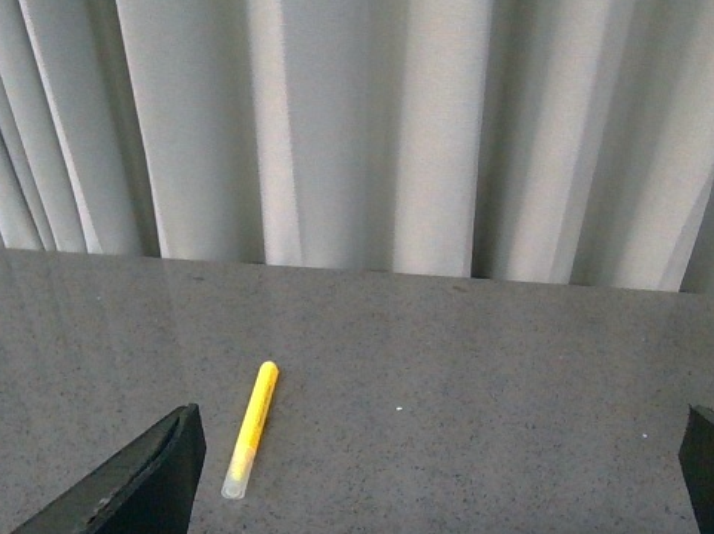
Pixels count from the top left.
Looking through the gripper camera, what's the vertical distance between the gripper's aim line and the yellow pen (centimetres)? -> 22.6 cm down
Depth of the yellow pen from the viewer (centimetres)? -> 42.7 cm
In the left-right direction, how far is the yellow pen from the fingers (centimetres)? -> 10.4 cm left
